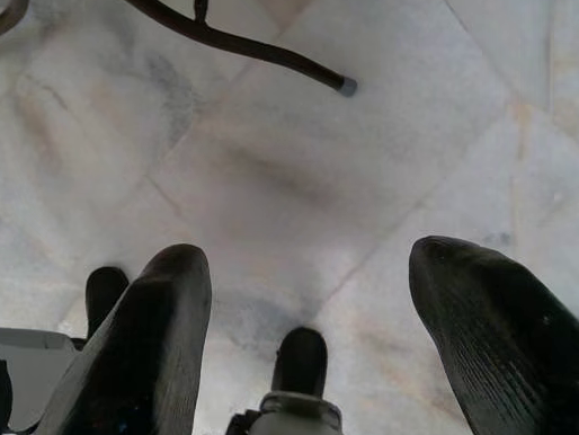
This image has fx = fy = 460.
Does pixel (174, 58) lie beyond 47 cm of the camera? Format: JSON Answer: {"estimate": true}
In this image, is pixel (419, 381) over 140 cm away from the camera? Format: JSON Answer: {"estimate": false}
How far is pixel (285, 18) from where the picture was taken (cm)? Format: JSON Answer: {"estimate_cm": 70.1}
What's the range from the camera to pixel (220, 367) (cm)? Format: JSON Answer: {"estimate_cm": 64.3}
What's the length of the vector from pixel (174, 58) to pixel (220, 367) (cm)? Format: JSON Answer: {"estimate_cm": 47.0}
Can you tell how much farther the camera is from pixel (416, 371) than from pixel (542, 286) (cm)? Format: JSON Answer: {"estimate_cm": 56.3}
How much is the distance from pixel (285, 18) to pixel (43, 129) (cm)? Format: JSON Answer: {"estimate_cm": 41.2}
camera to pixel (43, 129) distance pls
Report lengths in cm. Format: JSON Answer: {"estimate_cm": 69.4}
